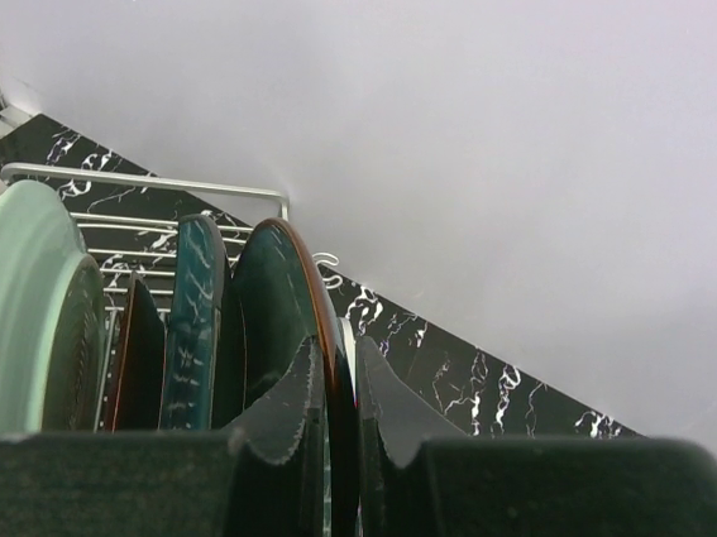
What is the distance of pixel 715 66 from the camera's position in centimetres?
34.8

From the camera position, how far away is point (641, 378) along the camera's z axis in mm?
592

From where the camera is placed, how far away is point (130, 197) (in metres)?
0.63

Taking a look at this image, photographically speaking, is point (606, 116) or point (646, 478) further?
point (606, 116)

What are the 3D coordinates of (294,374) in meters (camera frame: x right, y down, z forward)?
(-0.014, 0.024, 0.109)

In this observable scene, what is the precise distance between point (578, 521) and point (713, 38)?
1.364 feet

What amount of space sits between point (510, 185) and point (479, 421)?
29.5 cm

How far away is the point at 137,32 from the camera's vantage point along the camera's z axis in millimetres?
504

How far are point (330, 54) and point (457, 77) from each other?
0.376ft

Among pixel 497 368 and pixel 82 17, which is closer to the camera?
pixel 82 17

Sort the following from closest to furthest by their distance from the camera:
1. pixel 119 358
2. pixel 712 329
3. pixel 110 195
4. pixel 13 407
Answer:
pixel 13 407 < pixel 119 358 < pixel 712 329 < pixel 110 195

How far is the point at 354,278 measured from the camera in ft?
2.17

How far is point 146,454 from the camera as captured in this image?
32 mm

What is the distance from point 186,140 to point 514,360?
0.50 metres

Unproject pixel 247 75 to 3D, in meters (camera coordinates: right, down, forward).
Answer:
(-0.111, -0.192, 0.493)

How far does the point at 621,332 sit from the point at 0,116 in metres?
0.83

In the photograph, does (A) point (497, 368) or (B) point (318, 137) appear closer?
(B) point (318, 137)

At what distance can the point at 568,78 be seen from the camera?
388mm

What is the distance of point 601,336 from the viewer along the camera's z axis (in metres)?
0.57

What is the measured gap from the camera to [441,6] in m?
0.38

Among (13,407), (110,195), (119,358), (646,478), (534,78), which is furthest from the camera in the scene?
(110,195)

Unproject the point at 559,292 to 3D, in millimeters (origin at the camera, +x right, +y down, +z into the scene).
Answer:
(220, 26, 546)

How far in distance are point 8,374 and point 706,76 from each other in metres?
0.44
